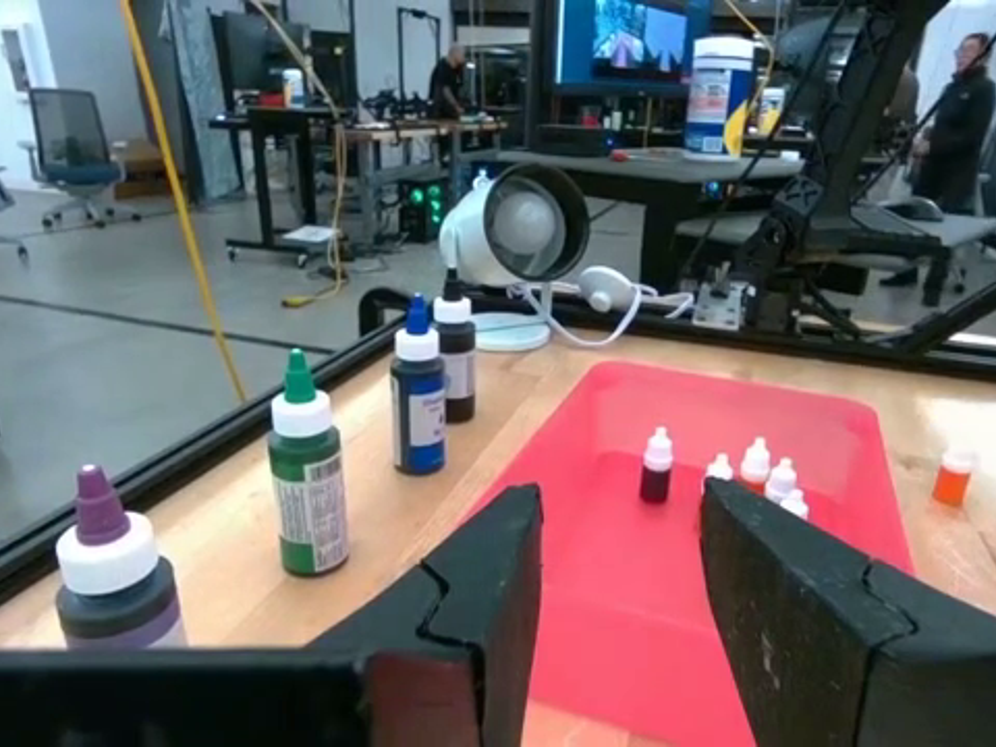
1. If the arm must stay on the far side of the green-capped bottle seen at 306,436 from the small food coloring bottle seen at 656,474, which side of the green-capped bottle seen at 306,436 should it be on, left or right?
left
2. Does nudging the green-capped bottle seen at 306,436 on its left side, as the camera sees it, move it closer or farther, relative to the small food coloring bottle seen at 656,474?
closer
